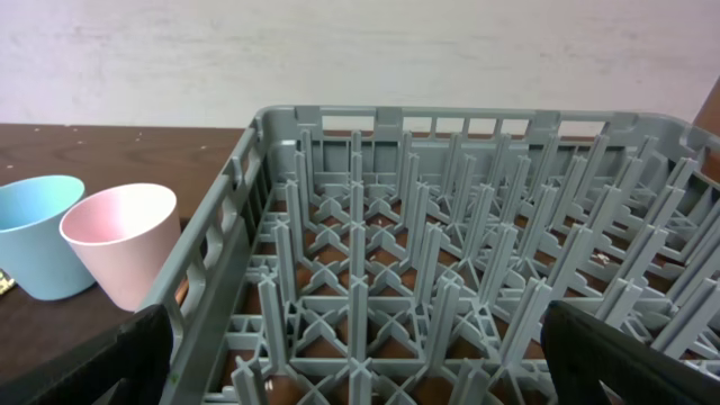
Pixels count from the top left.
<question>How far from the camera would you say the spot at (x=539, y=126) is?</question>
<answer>0.438 m or so.</answer>
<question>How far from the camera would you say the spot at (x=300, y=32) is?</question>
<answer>0.530 m or so.</answer>
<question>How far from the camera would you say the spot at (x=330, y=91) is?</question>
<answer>0.578 m or so.</answer>
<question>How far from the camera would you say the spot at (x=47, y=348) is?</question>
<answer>0.265 m or so.</answer>
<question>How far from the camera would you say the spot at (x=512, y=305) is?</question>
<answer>0.295 m or so.</answer>
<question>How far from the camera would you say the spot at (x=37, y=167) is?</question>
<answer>0.491 m or so.</answer>
